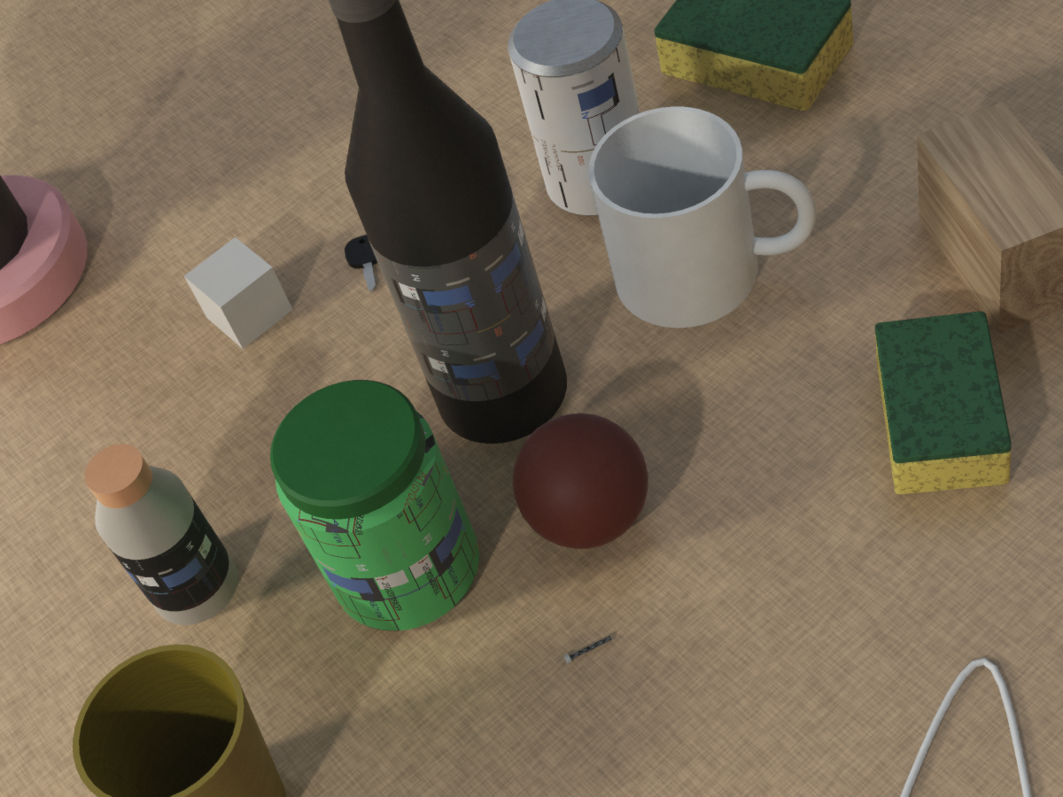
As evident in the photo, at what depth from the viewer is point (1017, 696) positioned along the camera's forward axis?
77.4 cm

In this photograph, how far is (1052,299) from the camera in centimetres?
89.3

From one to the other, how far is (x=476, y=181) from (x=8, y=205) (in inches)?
15.44

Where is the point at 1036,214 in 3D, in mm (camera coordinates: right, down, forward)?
(262, -95, 858)

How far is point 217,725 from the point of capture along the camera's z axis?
80.9 cm

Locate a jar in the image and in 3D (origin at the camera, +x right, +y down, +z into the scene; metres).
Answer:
(375, 504), at (-0.073, 0.049, 0.775)

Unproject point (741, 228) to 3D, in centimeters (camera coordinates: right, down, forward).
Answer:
(11.6, -9.4, 91.2)

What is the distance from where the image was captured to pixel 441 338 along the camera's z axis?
85.4 centimetres

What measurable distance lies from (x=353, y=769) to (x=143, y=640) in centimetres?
15.0

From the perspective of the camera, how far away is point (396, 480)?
77.4 cm

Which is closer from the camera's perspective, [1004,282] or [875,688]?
[875,688]

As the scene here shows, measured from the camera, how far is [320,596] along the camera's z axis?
0.886 m

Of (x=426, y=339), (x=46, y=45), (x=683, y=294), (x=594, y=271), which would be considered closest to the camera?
(x=426, y=339)

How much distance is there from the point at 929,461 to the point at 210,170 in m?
0.534

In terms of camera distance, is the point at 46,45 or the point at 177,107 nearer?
the point at 177,107

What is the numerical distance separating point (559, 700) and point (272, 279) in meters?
0.327

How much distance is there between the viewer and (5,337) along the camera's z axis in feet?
3.422

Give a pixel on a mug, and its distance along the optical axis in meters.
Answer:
(697, 241), 0.893 meters

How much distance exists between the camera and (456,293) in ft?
2.703
